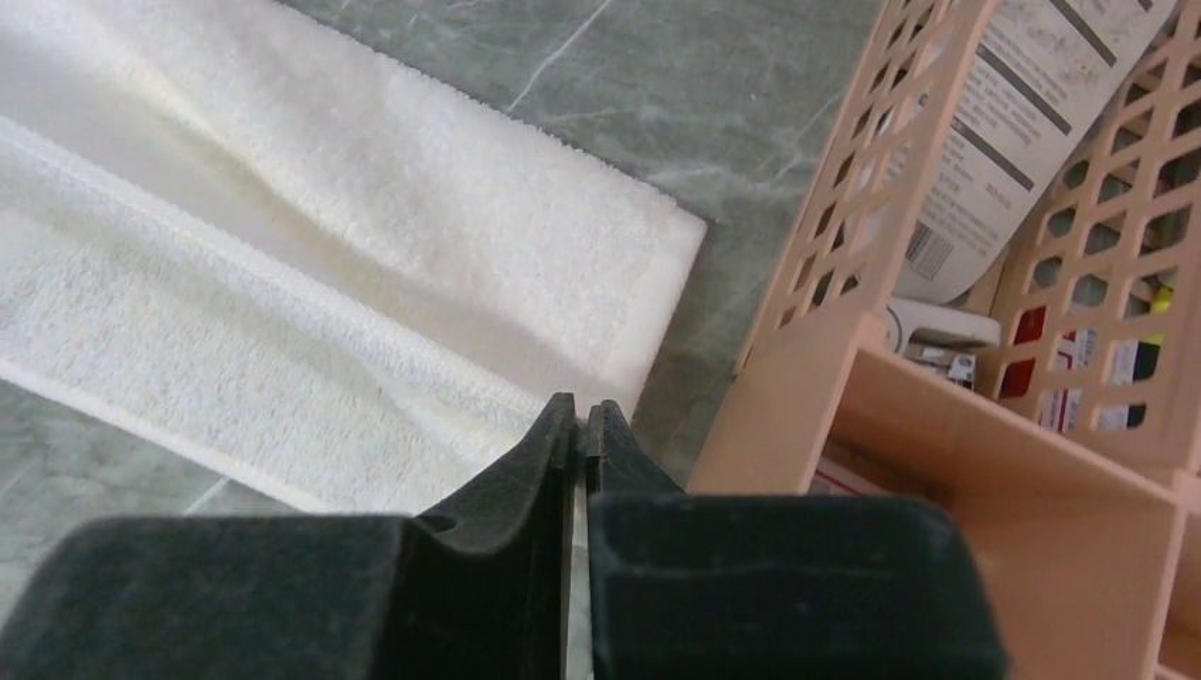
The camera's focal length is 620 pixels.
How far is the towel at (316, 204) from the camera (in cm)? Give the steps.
Physical span ≈ 15.2 cm
Edges: (203, 464), (382, 55)
Span in pixels = √((382 - 203)² + (464 - 55)²) = 446 px
Distance = focal length · physical span / span in pixels = 620 · 15.2 / 446 = 21.1 cm
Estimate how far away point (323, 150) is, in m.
0.21
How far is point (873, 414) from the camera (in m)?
0.17
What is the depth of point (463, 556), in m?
0.04
